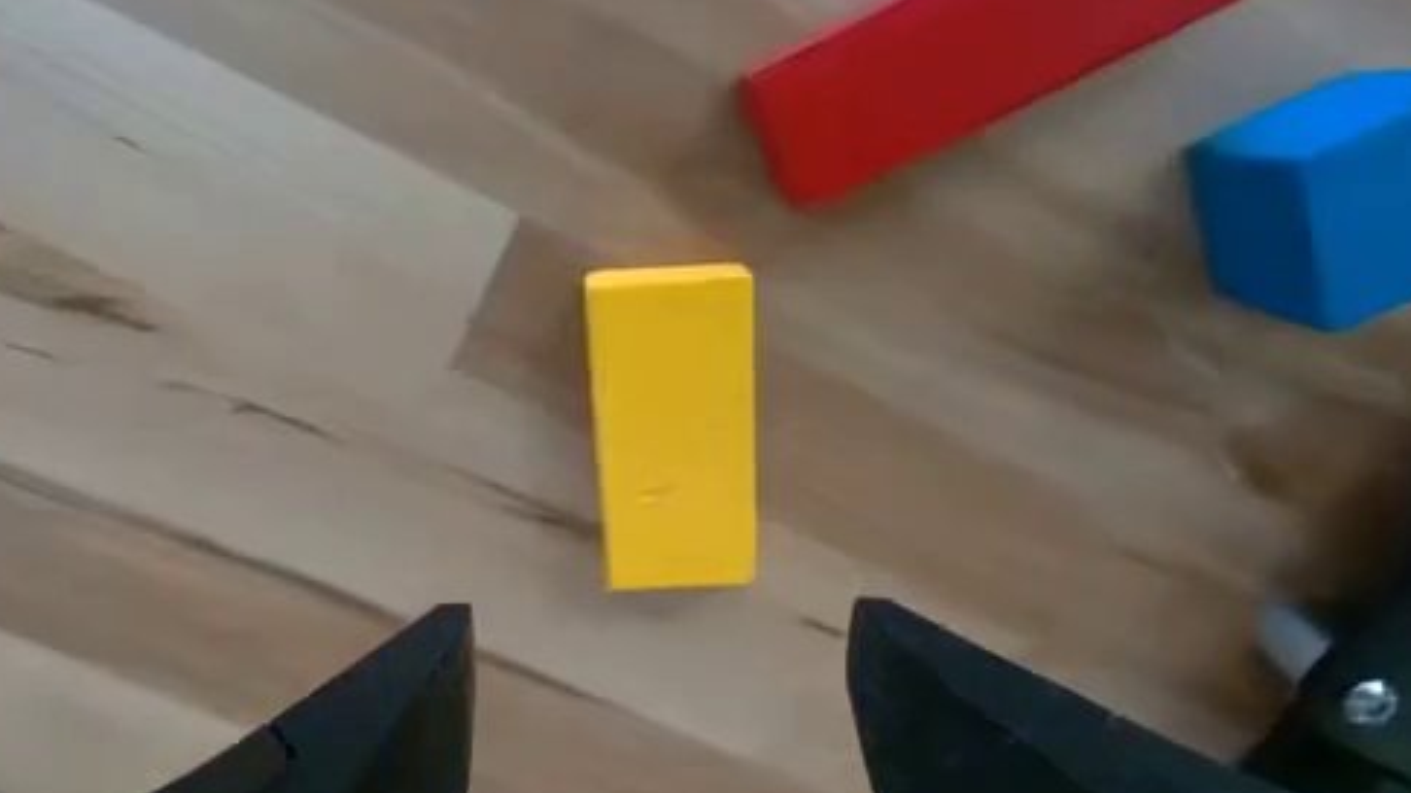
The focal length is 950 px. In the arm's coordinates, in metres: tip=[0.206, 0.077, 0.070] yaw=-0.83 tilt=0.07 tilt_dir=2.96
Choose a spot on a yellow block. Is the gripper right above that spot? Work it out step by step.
Yellow block: at (666, 313)
Going straight down, the gripper lands at: (658, 429)
Error right in the picture ≈ 0.001 m
Error up in the picture ≈ 0.022 m
Picture right, in the arm's axes = (cos(yaw), sin(yaw)) = (cos(-0.83), sin(-0.83)) = (0.675, -0.738)
Picture up, in the arm's axes = (-sin(yaw), cos(yaw)) = (0.738, 0.675)
Move = error right * picture right + error up * picture up = 0.001 * (0.675, -0.738) + 0.022 * (0.738, 0.675) = (0.017, 0.014) m
Target = tip + move = (0.206, 0.077) + (0.017, 0.014) = (0.223, 0.091) m
Length of the move = sqrt(0.017^2 + 0.014^2) = 0.022 m
Lined up (within 0.02 m)? 0.022 >= 0.02, so no
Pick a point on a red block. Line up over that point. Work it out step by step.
Red block: at (1027, 18)
Going straight down, the gripper lands at: (658, 429)
Error right in the picture ≈ 0.057 m
Error up in the picture ≈ 0.070 m
Picture right, in the arm's axes = (cos(yaw), sin(yaw)) = (cos(-0.83), sin(-0.83)) = (0.675, -0.738)
Picture up, in the arm's axes = (-sin(yaw), cos(yaw)) = (0.738, 0.675)
Move = error right * picture right + error up * picture up = 0.057 * (0.675, -0.738) + 0.070 * (0.738, 0.675) = (0.090, 0.005) m
Target = tip + move = (0.206, 0.077) + (0.090, 0.005) = (0.296, 0.082) m
Length of the move = sqrt(0.090^2 + 0.005^2) = 0.090 m
Already lined up (within 0.02 m)? 0.090 >= 0.02, so no
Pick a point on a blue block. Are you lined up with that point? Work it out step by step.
Blue block: at (1345, 185)
Going straight down, the gripper lands at: (658, 429)
Error right in the picture ≈ 0.106 m
Error up in the picture ≈ 0.046 m
Picture right, in the arm's axes = (cos(yaw), sin(yaw)) = (cos(-0.83), sin(-0.83)) = (0.675, -0.738)
Picture up, in the arm's axes = (-sin(yaw), cos(yaw)) = (0.738, 0.675)
Move = error right * picture right + error up * picture up = 0.106 * (0.675, -0.738) + 0.046 * (0.738, 0.675) = (0.105, -0.047) m
Target = tip + move = (0.206, 0.077) + (0.105, -0.047) = (0.311, 0.030) m
Length of the move = sqrt(0.105^2 + (-0.047)^2) = 0.115 m
Lined up (within 0.02 m)? 0.115 >= 0.02, so no
